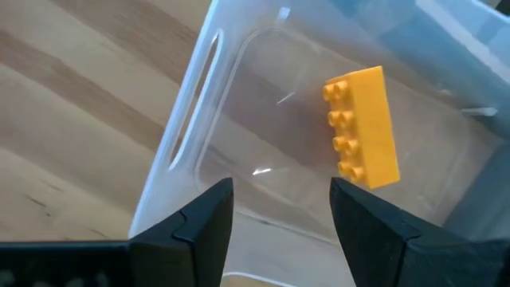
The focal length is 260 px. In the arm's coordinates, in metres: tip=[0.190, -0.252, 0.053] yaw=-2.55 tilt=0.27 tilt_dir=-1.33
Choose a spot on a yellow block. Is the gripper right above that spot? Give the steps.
Yellow block: at (362, 127)
Spot straight below the gripper: (266, 162)
Gap right in the image ≈ 0.048 m
Gap up in the image ≈ 0.025 m
Image right, in the arm's axes = (cos(yaw), sin(yaw)) = (cos(-2.55), sin(-2.55)) = (-0.830, -0.558)
Image up, in the arm's axes = (-sin(yaw), cos(yaw)) = (0.558, -0.830)
Move = gap right · image right + gap up · image up = 0.048 · (-0.830, -0.558) + 0.025 · (0.558, -0.830) = (-0.026, -0.048) m
New position = tip + move = (0.190, -0.252) + (-0.026, -0.048) = (0.164, -0.300) m
Length of the move = √((-0.026)² + (-0.048)²) = 0.055 m
Lined up (within 0.02 m)? 0.055 ≥ 0.02, so no
